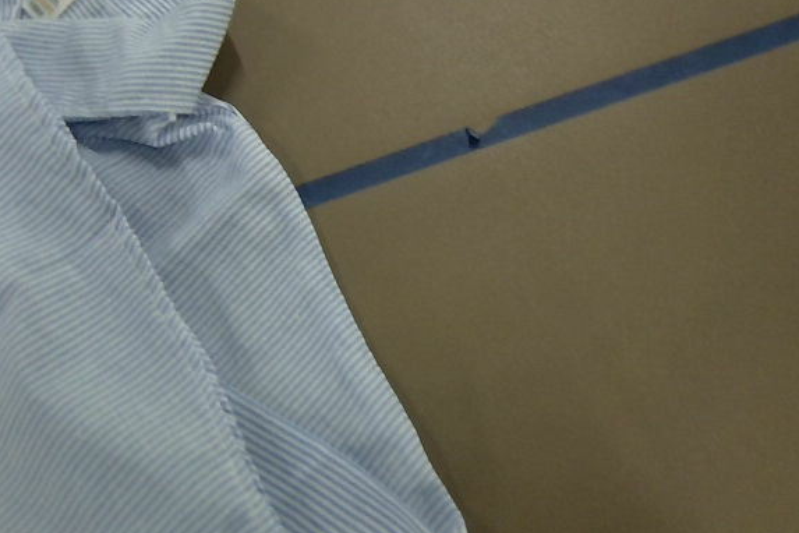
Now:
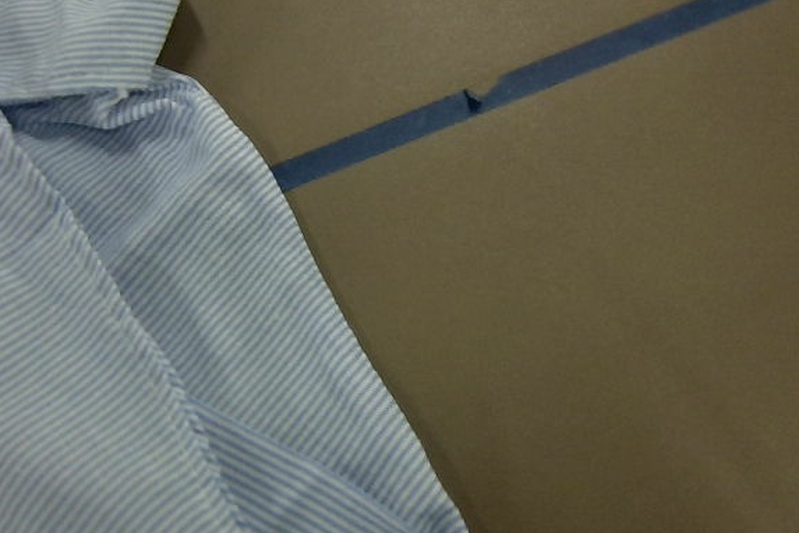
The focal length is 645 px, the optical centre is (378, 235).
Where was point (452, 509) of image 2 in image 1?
[440, 487]
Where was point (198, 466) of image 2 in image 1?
[227, 440]
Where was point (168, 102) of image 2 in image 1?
[209, 126]
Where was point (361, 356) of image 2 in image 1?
[368, 354]
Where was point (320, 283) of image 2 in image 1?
[334, 290]
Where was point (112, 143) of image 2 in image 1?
[159, 158]
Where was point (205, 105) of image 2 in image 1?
[242, 130]
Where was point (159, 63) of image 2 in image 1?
[203, 90]
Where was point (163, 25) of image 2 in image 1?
[209, 59]
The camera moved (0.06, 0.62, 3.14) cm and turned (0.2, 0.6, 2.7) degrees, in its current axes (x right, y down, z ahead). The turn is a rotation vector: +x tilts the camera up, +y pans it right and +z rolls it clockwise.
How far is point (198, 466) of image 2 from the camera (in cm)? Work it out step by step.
Match in image 1: (227, 440)
Lens distortion: small
With the camera's turn undone = (227, 440) rotated by (-0.2, -0.6, -2.7) degrees = (230, 450)
Parallax in x = 230 - 198 = 32 px
Pixels from centre = 230 - 378 = -148 px
Depth = (focal length * move right - pixels from centre * move ahead) / parallax = (645 * 0.06 - (-148) * 3.14) / 32 = (38.7 - (-464.72)) / 32 = 503.42 / 32 = 15.7 cm
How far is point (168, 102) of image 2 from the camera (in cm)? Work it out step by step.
Match in image 1: (209, 126)
Lens distortion: small
With the camera's turn undone = (209, 126) rotated by (-0.2, -0.6, -2.7) degrees = (197, 136)
Parallax in y = 136 - 102 = 34 px
Pixels from centre = 136 - 235 = -99 px
Depth = (focal length * move down - pixels from centre * move ahead) / parallax = (645 * 0.62 - (-99) * 3.14) / 34 = (399.9 - (-310.86)) / 34 = 710.76 / 34 = 20.9 cm
